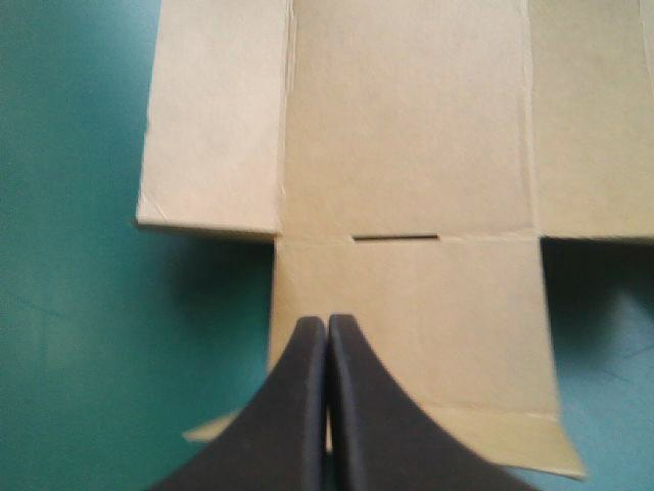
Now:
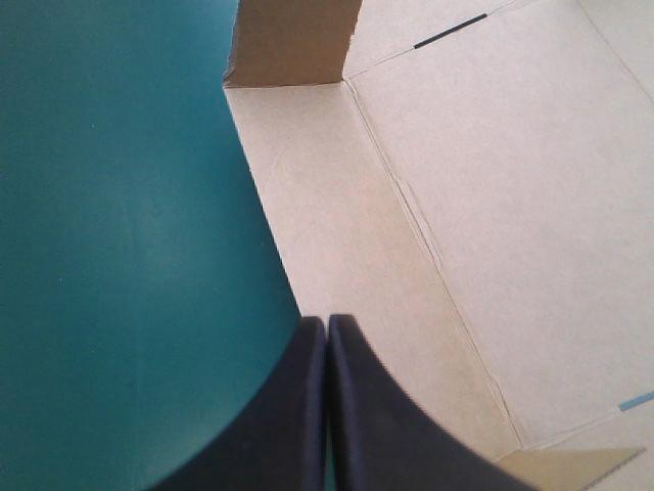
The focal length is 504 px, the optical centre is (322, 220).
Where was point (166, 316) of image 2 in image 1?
[67, 324]
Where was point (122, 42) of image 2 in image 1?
[43, 83]
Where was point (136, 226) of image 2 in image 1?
[43, 242]
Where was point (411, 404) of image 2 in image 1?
on the gripper
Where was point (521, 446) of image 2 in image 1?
hidden
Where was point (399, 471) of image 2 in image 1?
on the gripper
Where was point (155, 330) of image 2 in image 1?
[56, 338]
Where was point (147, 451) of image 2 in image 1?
[38, 455]
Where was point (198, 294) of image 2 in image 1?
[103, 301]
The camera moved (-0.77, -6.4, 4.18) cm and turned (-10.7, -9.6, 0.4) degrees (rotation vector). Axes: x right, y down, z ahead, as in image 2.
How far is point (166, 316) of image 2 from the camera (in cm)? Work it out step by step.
Match in image 1: (67, 324)
Lens distortion: small
Corrected for the turn = (67, 324) rotated by (10.7, 9.6, -0.4) degrees = (170, 226)
Shift in y = 226 - 316 = -90 px
Pixels from centre = 226 - 220 = 6 px
Depth = (focal length * move down - pixels from centre * move ahead) / shift = (504 * (-6.4) - 6 * 4.18) / (-90) = (-3225.6 - 25.08) / (-90) = -3250.68 / (-90) = 36.1 cm
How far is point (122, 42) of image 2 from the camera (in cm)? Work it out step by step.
Match in image 1: (43, 83)
Lens distortion: small
Corrected for the turn = (43, 83) rotated by (10.7, 9.6, -0.4) degrees = (129, -8)
Shift in y = -8 - 42 = -50 px
Pixels from centre = -8 - 220 = -228 px
Depth = (focal length * move down - pixels from centre * move ahead) / shift = (504 * (-6.4) - (-228) * 4.18) / (-50) = (-3225.6 - (-953.04)) / (-50) = -2272.56 / (-50) = 45.5 cm
